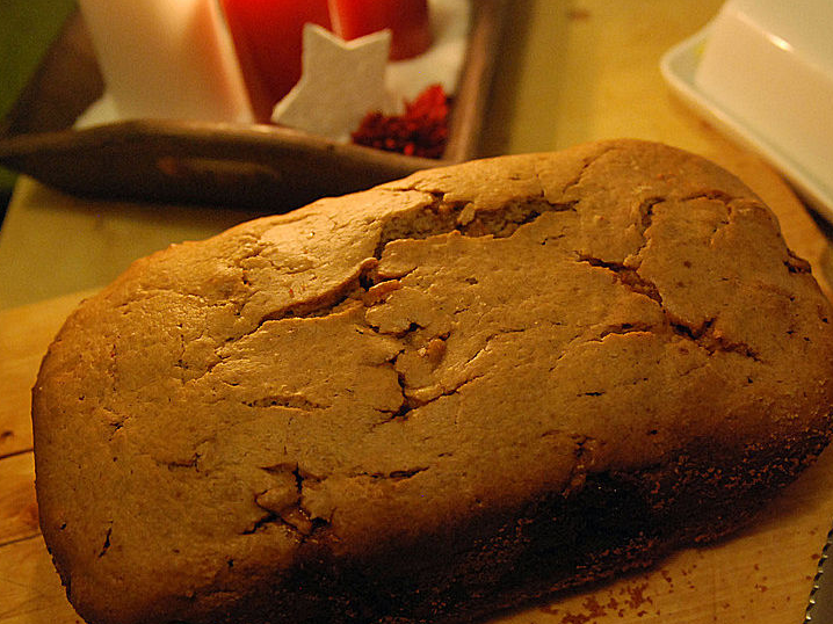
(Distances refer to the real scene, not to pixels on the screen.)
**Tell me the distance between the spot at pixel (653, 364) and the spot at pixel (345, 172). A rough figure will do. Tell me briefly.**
Estimated: 17 cm.

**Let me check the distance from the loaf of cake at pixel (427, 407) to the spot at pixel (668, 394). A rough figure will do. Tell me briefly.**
Approximately 7 cm.

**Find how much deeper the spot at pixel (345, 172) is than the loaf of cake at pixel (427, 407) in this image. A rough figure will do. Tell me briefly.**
12 cm farther.

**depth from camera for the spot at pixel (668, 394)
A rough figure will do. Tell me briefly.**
I'd estimate 33 cm.

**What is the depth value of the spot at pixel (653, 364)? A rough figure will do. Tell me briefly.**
The camera is 33 cm from the spot at pixel (653, 364).

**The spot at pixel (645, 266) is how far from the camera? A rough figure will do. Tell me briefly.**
Its depth is about 35 cm.

